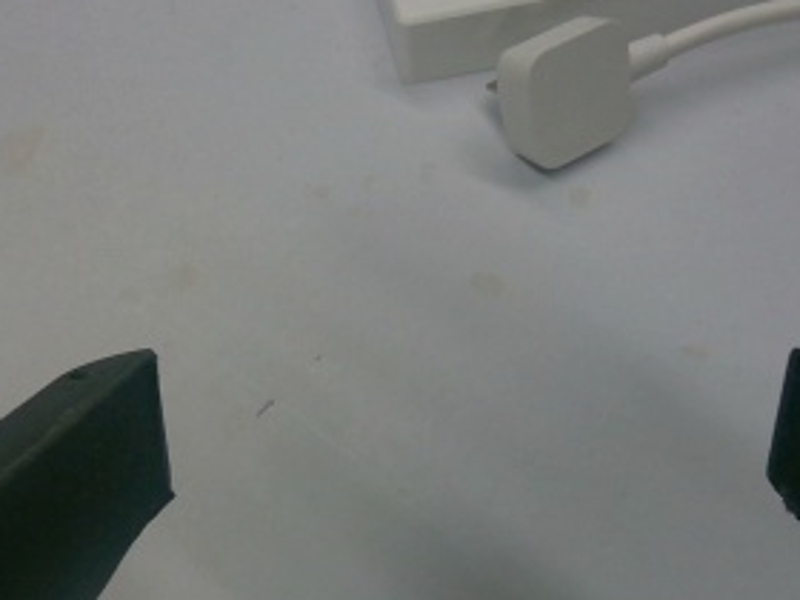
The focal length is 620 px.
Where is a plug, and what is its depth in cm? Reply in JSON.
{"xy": [561, 87], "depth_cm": 17.4}
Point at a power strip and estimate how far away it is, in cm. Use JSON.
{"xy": [452, 24], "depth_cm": 20.0}
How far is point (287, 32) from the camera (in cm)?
23.3
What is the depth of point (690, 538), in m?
0.143
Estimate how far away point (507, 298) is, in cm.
17.5
